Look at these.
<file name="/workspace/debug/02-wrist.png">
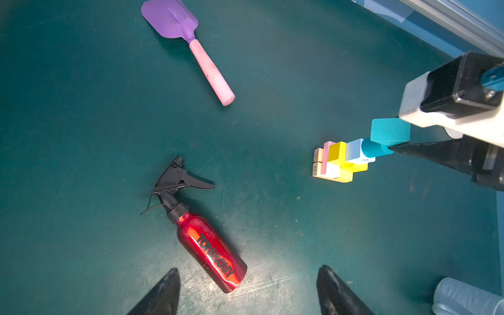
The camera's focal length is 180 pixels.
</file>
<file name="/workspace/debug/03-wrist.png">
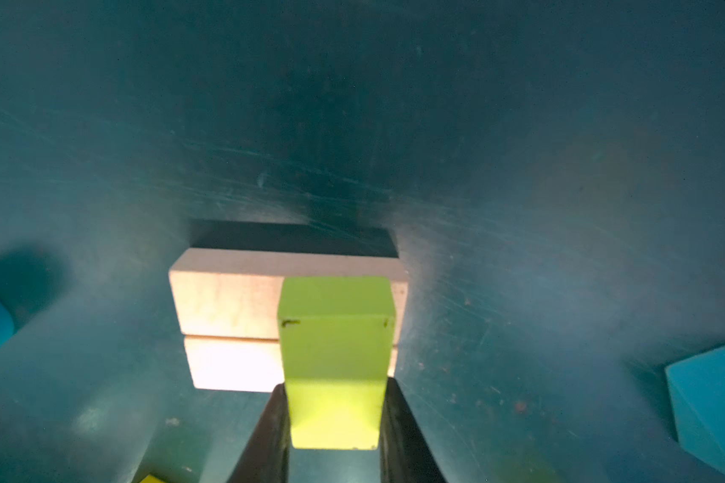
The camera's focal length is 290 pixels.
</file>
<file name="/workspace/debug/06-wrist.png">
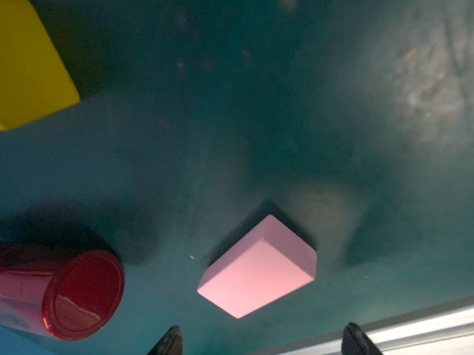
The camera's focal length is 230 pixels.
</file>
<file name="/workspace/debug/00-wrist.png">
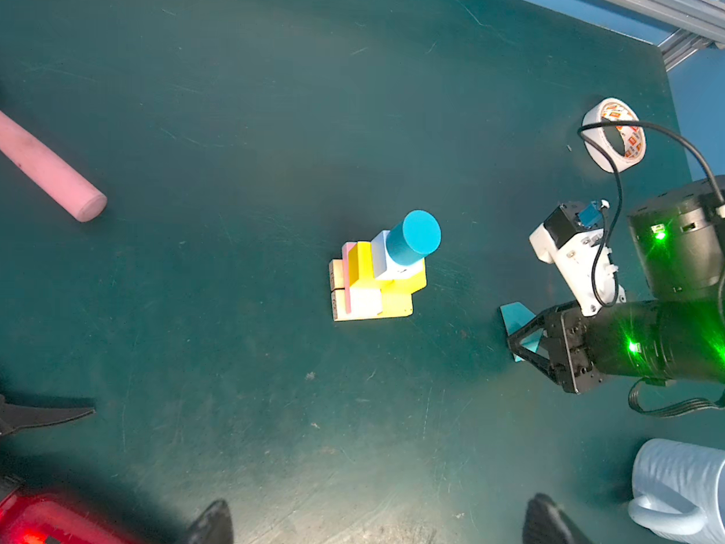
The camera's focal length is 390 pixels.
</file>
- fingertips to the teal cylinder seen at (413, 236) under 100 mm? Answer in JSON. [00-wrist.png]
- {"estimate": false}
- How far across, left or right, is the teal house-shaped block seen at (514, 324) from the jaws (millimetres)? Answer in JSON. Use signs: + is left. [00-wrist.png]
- {"left_mm": -153}
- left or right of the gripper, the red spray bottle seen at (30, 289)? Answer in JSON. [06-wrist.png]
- {"estimate": "left"}
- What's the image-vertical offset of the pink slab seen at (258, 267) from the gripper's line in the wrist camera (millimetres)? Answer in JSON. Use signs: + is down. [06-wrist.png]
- {"down_mm": -17}
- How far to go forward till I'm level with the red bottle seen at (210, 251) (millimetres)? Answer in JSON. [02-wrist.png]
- {"estimate_mm": 111}
